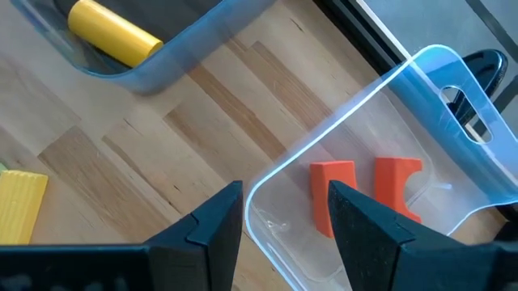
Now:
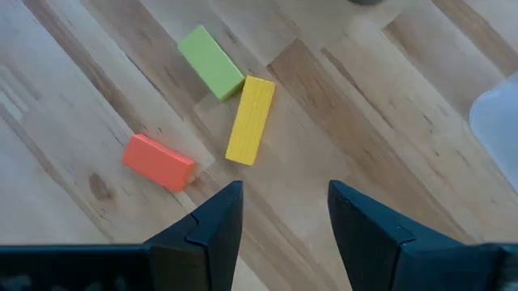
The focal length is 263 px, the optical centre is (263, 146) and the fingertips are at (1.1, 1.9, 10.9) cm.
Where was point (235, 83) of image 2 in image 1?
out of view
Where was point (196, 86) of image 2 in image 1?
out of view
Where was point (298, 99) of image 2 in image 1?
[78, 190]
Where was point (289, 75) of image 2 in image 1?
[66, 165]
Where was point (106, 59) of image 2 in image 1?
out of view
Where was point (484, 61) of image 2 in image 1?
[255, 147]
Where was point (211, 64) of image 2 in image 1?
out of view
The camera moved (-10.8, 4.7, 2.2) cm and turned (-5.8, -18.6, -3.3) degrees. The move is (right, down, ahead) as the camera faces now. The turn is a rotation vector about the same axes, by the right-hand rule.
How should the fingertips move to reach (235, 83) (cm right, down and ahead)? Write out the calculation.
In image 1: out of view, so can't triangulate
Depth: about 22.2 cm
Right of the camera = (x - centre x) * depth / focal length = (235 - 263) * 22.2 / 263 = -2.4 cm
Down from the camera = (y - centre y) * depth / focal length = (83 - 146) * 22.2 / 263 = -5.3 cm
From the fingertips = (right, down, depth) - fingertips = (-2.4, -5.3, 22.2) - (1.1, 1.9, 10.9) = (-3.5, -7.2, 11.3) cm
Between the fingers? no
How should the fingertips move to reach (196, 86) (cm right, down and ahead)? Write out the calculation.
In image 1: out of view, so can't triangulate
Depth: about 24.3 cm
Right of the camera = (x - centre x) * depth / focal length = (196 - 263) * 24.3 / 263 = -6.2 cm
Down from the camera = (y - centre y) * depth / focal length = (86 - 146) * 24.3 / 263 = -5.5 cm
From the fingertips = (right, down, depth) - fingertips = (-6.2, -5.5, 24.3) - (1.1, 1.9, 10.9) = (-7.3, -7.4, 13.4) cm
Between the fingers? no
